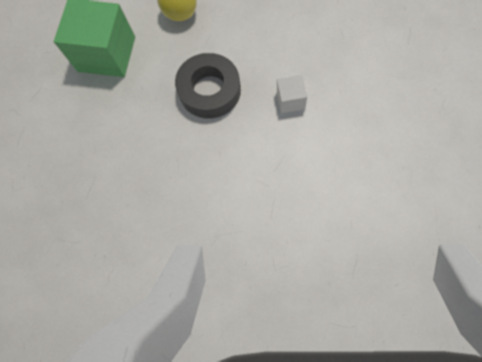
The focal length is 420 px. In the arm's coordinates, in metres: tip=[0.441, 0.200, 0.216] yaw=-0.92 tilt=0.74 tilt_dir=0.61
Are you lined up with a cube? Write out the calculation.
Cube: at (291, 94)
Going straight down, the gripper lands at: (290, 297)
Error right in the image ~ 0.002 m
Error up in the image ~ 0.182 m
Image right, in the arm's axes = (cos(yaw), sin(yaw)) = (cos(-0.92), sin(-0.92)) = (0.606, -0.796)
Image up, in the arm's axes = (-sin(yaw), cos(yaw)) = (0.796, 0.606)
Move = error right * image right + error up * image up = 0.002 * (0.606, -0.796) + 0.182 * (0.796, 0.606) = (0.146, 0.109) m
New position = tip + move = (0.441, 0.200) + (0.146, 0.109) = (0.587, 0.309) m
Distance to move = sqrt(0.146**2 + 0.109**2) = 0.182 m
Lined up (within 0.02 m)? 0.182 >= 0.02, so no
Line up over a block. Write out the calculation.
Block: at (95, 37)
Going straight down, the gripper lands at: (290, 297)
Error right in the image ~ -0.175 m
Error up in the image ~ 0.224 m
Image right, in the arm's axes = (cos(yaw), sin(yaw)) = (cos(-0.92), sin(-0.92)) = (0.606, -0.796)
Image up, in the arm's axes = (-sin(yaw), cos(yaw)) = (0.796, 0.606)
Move = error right * image right + error up * image up = -0.175 * (0.606, -0.796) + 0.224 * (0.796, 0.606) = (0.072, 0.275) m
New position = tip + move = (0.441, 0.200) + (0.072, 0.275) = (0.513, 0.475) m
Distance to move = sqrt(0.072**2 + 0.275**2) = 0.284 m
Lined up before the move (within 0.02 m)? 0.284 >= 0.02, so no
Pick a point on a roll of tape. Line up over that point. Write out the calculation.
Roll of tape: at (206, 69)
Going straight down, the gripper lands at: (290, 297)
Error right in the image ~ -0.081 m
Error up in the image ~ 0.215 m
Image right, in the arm's axes = (cos(yaw), sin(yaw)) = (cos(-0.92), sin(-0.92)) = (0.606, -0.796)
Image up, in the arm's axes = (-sin(yaw), cos(yaw)) = (0.796, 0.606)
Move = error right * image right + error up * image up = -0.081 * (0.606, -0.796) + 0.215 * (0.796, 0.606) = (0.122, 0.195) m
New position = tip + move = (0.441, 0.200) + (0.122, 0.195) = (0.563, 0.395) m
Distance to move = sqrt(0.122**2 + 0.195**2) = 0.230 m
Lined up before the move (within 0.02 m)? 0.230 >= 0.02, so no
